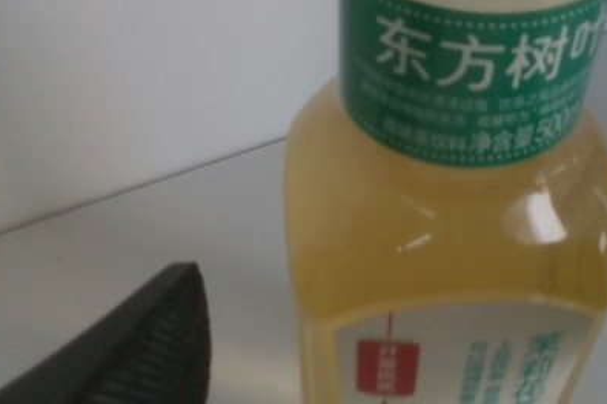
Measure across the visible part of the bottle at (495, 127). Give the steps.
True size ≈ 14.7 cm
Edge pixels: (298, 115), (605, 135)
Apparent size = √((605 − 298)² + (135 − 115)²) = 308 px
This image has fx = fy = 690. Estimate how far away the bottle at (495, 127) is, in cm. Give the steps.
Distance from the camera = focal length × true size ÷ apparent size = 690 × 14.7 ÷ 308 = 32.9 cm
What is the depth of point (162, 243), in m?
0.270
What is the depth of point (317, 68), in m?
0.327
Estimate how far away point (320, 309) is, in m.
0.255
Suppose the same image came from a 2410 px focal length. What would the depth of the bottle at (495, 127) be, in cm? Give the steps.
Distance from the camera = focal length × true size ÷ apparent size = 2410 × 14.7 ÷ 308 = 115.0 cm
